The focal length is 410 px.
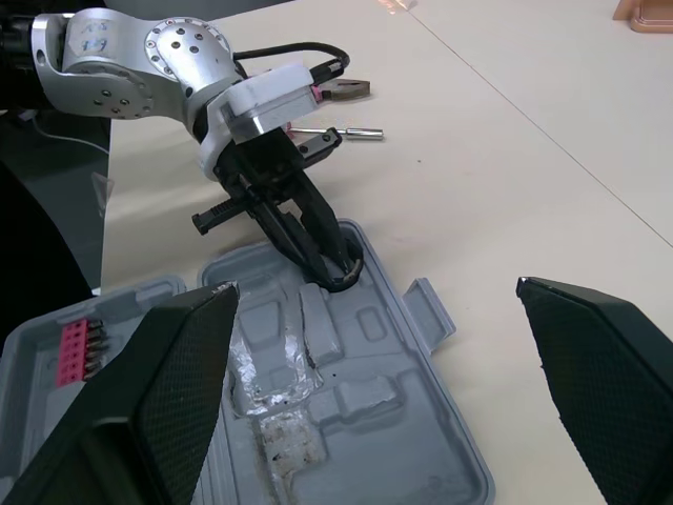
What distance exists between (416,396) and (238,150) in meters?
0.183

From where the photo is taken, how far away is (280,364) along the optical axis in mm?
265

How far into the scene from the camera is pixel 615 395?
66 mm

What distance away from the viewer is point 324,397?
0.815 feet

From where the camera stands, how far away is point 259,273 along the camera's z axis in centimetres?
31.3

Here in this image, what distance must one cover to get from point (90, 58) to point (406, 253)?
9.55 inches

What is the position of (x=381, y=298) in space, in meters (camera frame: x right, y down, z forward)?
(0.028, 0.032, 0.280)

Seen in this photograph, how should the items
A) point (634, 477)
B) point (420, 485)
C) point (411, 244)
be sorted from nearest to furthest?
1. point (634, 477)
2. point (420, 485)
3. point (411, 244)

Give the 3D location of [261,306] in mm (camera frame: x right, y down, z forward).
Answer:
(-56, 40, 294)

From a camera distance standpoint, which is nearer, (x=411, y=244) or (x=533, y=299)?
(x=533, y=299)

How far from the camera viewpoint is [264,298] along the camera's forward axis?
0.299 metres

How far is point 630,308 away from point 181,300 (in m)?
0.083

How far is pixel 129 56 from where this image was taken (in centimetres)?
25.4

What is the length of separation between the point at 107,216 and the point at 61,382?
0.179 meters

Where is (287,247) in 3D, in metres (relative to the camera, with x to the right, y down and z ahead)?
(-0.034, -0.002, 0.270)

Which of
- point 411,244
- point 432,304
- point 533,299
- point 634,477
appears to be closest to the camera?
point 634,477

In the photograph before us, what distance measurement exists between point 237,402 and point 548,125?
0.367 meters

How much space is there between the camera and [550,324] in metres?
0.088

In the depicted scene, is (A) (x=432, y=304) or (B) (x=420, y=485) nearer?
(B) (x=420, y=485)

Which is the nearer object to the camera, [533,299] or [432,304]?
[533,299]

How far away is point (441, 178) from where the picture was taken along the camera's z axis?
0.363 metres

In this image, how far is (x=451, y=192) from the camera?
35.2 centimetres

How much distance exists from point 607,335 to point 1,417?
0.329 m
